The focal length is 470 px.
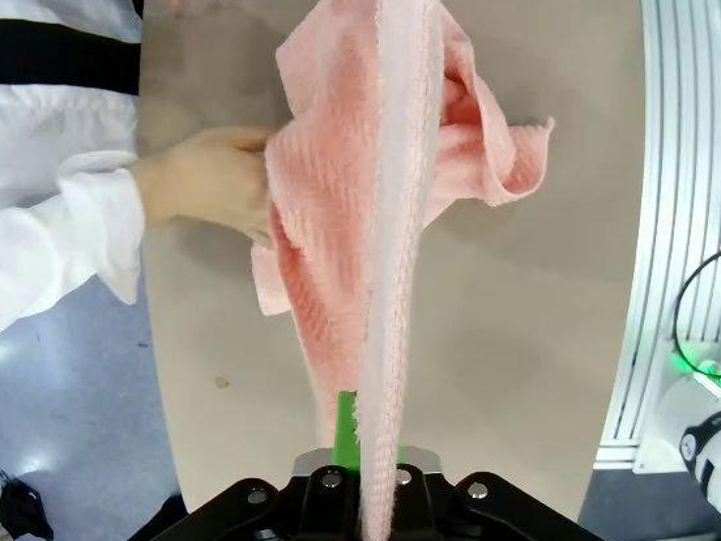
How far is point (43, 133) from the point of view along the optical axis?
1.300 ft

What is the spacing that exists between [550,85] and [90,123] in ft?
1.658

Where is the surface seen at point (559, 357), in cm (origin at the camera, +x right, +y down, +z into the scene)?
(23.2, 10.0, 51.2)

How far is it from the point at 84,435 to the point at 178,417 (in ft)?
5.526

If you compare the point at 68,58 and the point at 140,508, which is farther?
the point at 140,508

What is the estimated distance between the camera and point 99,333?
1686 mm

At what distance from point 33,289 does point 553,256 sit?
520 mm

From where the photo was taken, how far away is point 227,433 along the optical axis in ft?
2.008

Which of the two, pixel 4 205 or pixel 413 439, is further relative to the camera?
pixel 413 439

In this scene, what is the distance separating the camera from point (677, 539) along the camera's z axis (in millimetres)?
1509

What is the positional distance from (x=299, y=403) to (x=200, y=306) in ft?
0.576

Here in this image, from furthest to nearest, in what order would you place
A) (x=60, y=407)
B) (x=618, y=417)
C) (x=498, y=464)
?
(x=60, y=407), (x=618, y=417), (x=498, y=464)

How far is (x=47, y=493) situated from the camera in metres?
2.026

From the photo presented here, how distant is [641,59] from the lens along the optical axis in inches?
16.66

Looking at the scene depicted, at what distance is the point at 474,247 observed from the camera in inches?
19.80

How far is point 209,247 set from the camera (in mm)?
556

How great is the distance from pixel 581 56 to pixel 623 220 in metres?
0.185

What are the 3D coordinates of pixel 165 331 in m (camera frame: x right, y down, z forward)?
(-0.261, 0.079, 0.593)

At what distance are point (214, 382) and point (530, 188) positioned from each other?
0.454 m

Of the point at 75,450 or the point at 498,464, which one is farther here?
the point at 75,450

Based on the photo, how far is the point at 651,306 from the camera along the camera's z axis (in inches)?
24.00

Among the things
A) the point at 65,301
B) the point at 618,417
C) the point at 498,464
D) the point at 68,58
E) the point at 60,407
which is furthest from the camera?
the point at 60,407

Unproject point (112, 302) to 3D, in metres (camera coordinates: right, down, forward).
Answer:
(-0.944, 0.114, 1.638)
